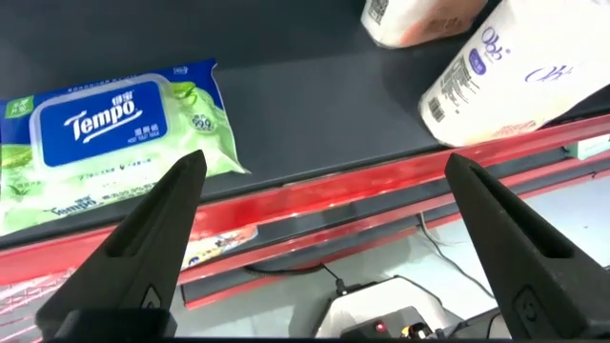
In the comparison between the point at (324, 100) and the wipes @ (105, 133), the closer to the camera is the wipes @ (105, 133).
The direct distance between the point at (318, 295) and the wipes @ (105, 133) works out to 100 cm.
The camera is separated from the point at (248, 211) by 32 cm.
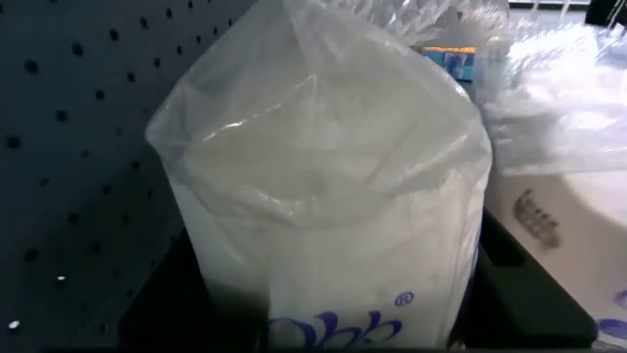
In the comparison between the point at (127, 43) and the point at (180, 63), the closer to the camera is the point at (127, 43).
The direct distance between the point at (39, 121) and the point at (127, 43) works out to 7 cm.
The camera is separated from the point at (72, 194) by 18 cm.
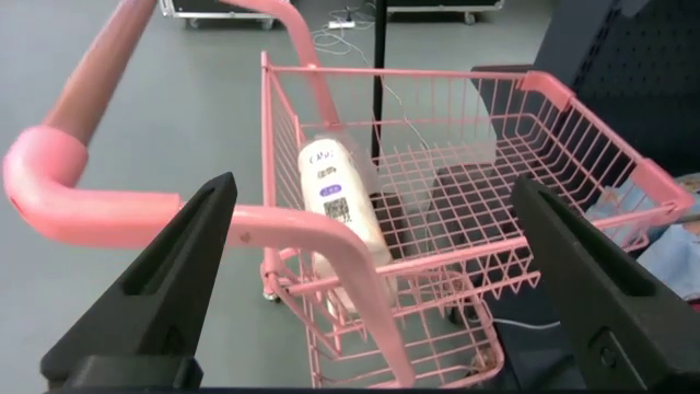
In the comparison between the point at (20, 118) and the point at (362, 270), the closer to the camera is the point at (362, 270).
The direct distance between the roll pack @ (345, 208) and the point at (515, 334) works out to 76 cm.
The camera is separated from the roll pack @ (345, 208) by 37 cm.
